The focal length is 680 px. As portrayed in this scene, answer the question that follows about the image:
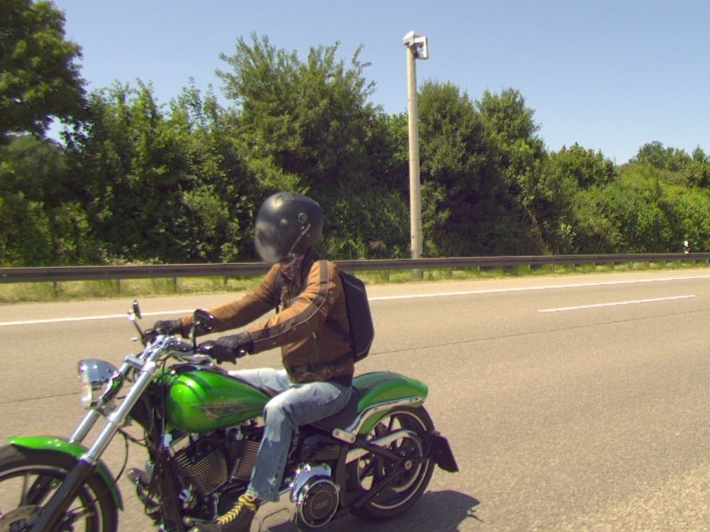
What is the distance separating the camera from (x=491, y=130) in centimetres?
3165

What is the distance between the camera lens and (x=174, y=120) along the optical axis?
24557 mm

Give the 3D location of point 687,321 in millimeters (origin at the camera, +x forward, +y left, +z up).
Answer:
(11393, -5780, -937)

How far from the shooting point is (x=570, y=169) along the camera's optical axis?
1503 inches

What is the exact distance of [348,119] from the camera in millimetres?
29780

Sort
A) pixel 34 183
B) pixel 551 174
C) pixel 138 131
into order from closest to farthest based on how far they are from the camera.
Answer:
pixel 34 183
pixel 138 131
pixel 551 174

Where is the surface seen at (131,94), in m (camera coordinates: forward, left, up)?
(24.98, 7.95, 5.97)

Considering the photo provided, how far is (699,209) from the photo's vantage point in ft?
135

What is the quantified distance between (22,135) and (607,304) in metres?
20.8

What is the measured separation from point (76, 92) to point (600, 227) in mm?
25932

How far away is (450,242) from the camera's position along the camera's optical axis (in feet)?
99.7

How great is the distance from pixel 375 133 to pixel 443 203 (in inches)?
175

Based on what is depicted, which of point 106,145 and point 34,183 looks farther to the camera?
point 106,145

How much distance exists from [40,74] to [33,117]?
2.54 m

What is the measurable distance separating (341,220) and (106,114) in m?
9.46

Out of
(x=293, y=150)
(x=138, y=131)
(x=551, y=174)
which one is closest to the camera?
(x=138, y=131)

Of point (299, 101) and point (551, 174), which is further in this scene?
point (551, 174)

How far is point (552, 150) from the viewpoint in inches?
1575

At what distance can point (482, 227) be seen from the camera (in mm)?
31106

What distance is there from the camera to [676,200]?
4061 cm

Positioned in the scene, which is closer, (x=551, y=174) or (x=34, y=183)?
(x=34, y=183)

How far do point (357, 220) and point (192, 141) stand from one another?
6988 millimetres

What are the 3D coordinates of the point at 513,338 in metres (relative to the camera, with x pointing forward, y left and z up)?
(9.55, -2.26, -0.99)
